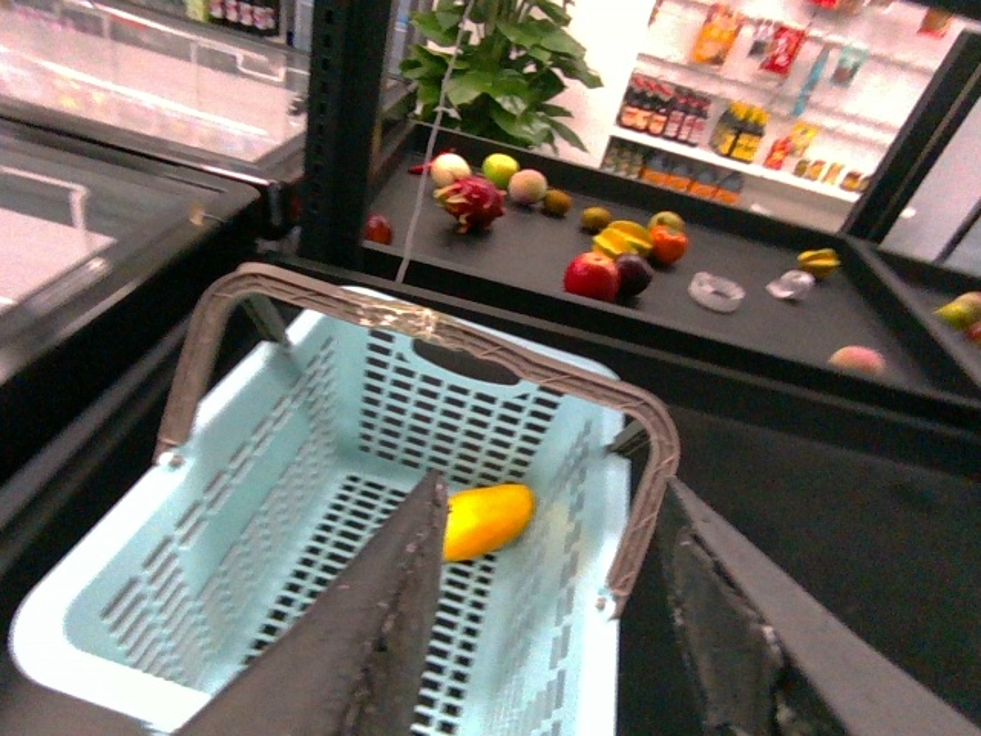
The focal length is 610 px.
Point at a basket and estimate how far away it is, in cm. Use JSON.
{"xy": [311, 440], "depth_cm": 56.1}
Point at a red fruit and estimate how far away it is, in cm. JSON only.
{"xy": [590, 275], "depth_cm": 106.8}
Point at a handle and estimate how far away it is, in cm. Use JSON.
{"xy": [256, 282], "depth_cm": 34.0}
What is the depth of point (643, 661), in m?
0.083
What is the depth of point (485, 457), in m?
0.628
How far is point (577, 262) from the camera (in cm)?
107.9
